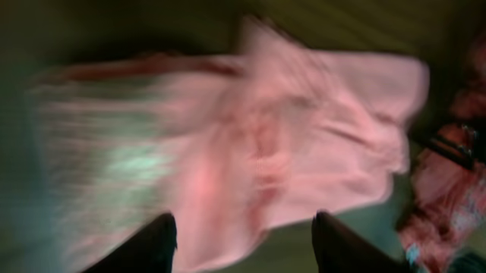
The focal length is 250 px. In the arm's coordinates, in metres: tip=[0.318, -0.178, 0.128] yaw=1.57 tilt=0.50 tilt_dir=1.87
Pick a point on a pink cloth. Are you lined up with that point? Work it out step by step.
Pink cloth: at (287, 139)
Spot straight below the gripper: (170, 131)
Offset right in the picture ≈ 0.124 m
Offset up in the picture ≈ -0.025 m
Picture right, in the arm's axes = (cos(yaw), sin(yaw)) = (cos(1.57), sin(1.57)) = (0.001, 1.000)
Picture up, in the arm's axes = (-sin(yaw), cos(yaw)) = (-1.000, 0.001)
Move = offset right × picture right + offset up × picture up = 0.124 × (0.001, 1.000) + (-0.025) × (-1.000, 0.001) = (0.025, 0.124) m
New position = tip + move = (0.318, -0.178) + (0.025, 0.124) = (0.343, -0.054) m
Distance to move = √(0.025² + 0.124²) = 0.126 m
Lined up (within 0.02 m)? 0.126 ≥ 0.02, so no
